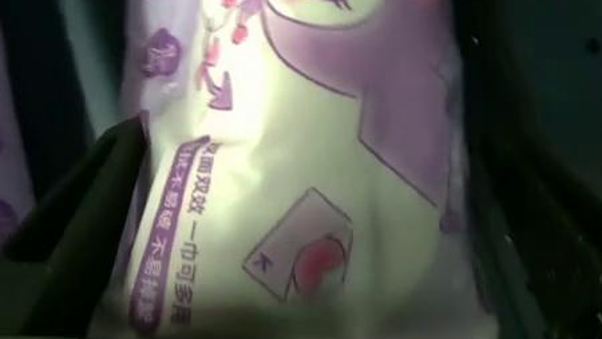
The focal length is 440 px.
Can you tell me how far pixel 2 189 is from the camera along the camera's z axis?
12.7 centimetres

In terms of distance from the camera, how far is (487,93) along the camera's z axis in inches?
7.24

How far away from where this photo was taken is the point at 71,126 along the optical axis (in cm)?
18.6

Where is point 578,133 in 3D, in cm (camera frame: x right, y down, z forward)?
(10.2, -1.4, 16.8)

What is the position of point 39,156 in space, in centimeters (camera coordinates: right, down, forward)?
(-11.2, -0.6, 18.4)

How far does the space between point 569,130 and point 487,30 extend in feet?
0.162

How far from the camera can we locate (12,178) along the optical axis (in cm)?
13.6

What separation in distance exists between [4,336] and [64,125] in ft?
0.447

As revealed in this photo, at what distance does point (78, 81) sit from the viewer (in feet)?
0.618

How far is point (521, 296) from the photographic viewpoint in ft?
0.655

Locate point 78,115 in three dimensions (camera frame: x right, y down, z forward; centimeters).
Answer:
(-9.6, -2.3, 18.6)

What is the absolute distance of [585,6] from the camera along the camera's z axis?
158 mm

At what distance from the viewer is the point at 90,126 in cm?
18.6

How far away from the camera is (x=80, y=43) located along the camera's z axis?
19.1cm
